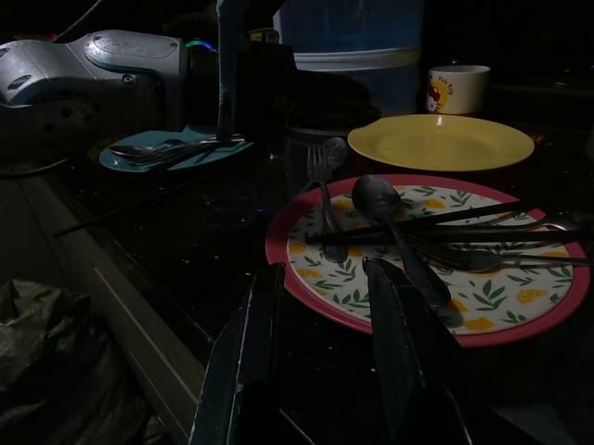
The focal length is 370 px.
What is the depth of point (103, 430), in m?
0.79
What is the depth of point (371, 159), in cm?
43.8
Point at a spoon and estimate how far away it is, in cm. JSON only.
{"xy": [376, 198], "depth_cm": 31.8}
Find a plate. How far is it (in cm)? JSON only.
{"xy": [425, 133], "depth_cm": 50.7}
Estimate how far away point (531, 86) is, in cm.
51.4
